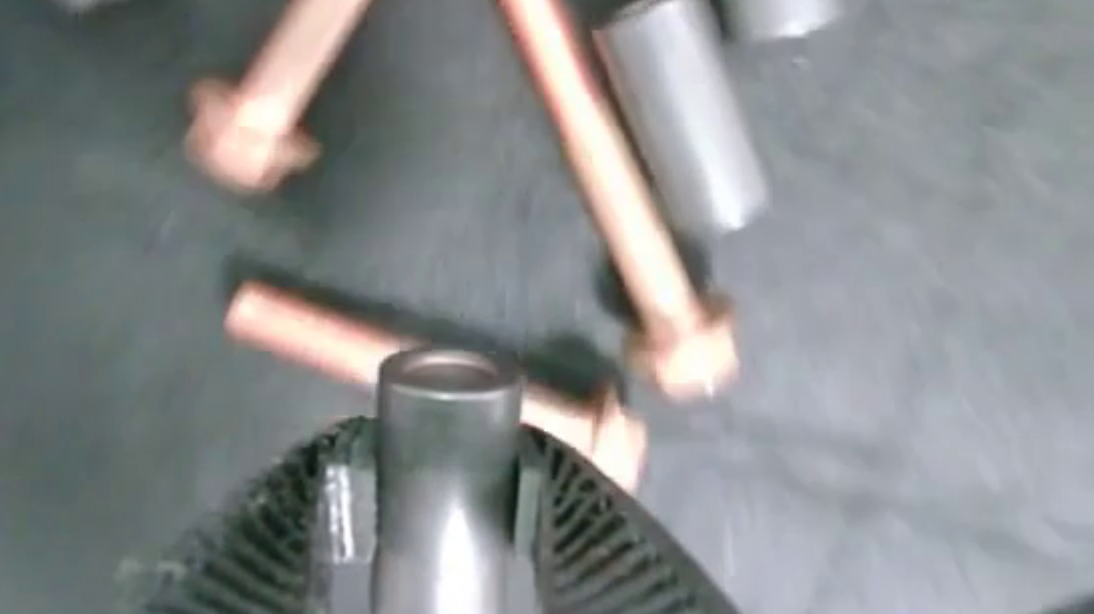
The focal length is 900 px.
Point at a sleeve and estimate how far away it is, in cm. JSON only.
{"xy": [444, 528], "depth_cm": 11.7}
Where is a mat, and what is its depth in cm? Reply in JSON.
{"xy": [63, 301], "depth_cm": 17.6}
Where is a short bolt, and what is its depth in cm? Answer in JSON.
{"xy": [294, 332], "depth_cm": 16.5}
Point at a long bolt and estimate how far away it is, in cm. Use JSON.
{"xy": [595, 161], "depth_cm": 15.0}
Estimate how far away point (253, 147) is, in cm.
14.6
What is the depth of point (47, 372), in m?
0.183
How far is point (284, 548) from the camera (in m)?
0.103
